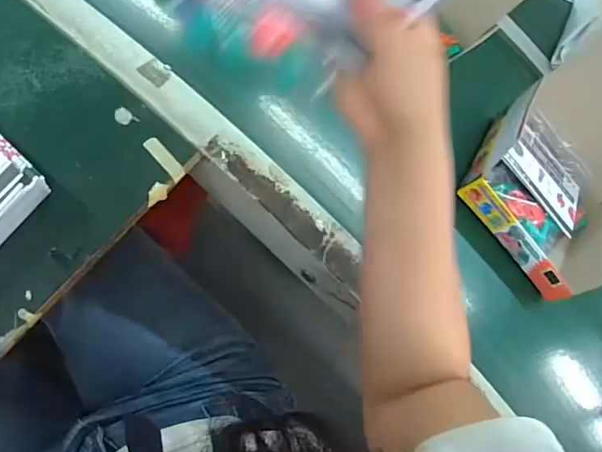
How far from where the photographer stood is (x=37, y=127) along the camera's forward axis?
1.169 feet

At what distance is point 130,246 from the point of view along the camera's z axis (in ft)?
1.868

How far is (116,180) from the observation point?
368 mm

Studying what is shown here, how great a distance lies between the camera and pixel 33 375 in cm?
58.0

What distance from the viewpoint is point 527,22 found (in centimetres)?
63.5

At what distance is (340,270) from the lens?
0.427 metres
